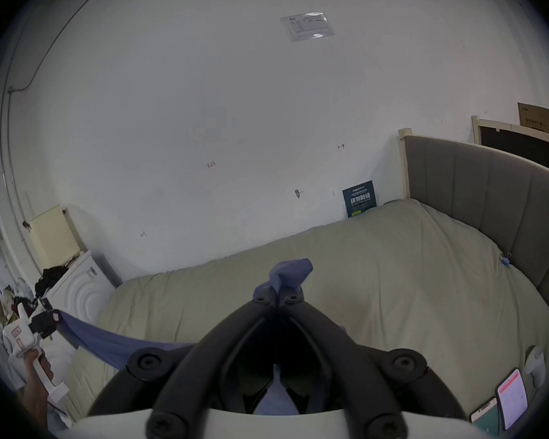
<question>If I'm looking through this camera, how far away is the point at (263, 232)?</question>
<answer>96.9 centimetres</answer>
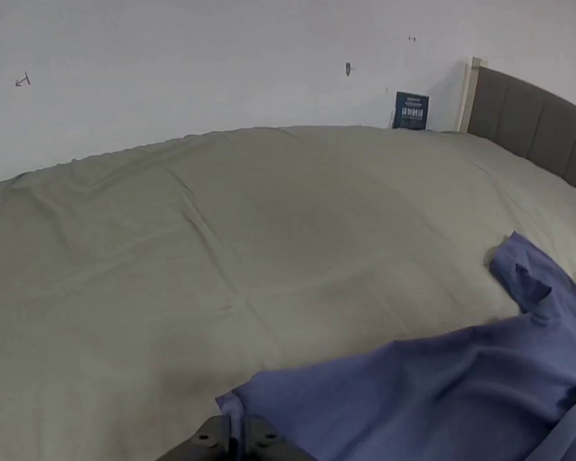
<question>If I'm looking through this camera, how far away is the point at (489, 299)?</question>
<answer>30.9 centimetres</answer>
